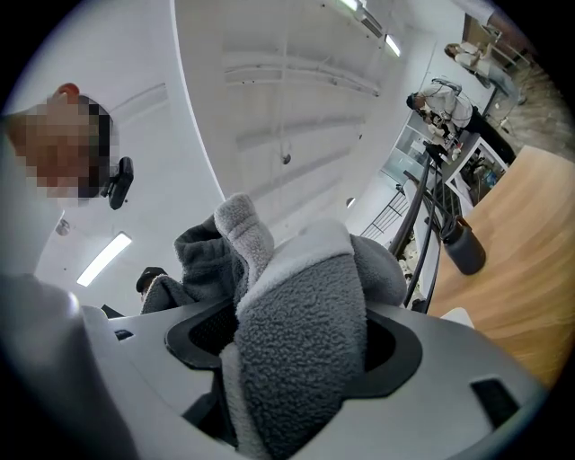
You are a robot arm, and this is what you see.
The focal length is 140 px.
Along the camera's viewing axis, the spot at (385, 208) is 465 centimetres out.
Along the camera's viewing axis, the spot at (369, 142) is 373 centimetres out.
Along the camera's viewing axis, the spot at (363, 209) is 543 centimetres out.
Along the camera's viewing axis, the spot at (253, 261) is 8 centimetres out.
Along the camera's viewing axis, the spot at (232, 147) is 78 centimetres out.
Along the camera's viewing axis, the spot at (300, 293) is 6 centimetres out.
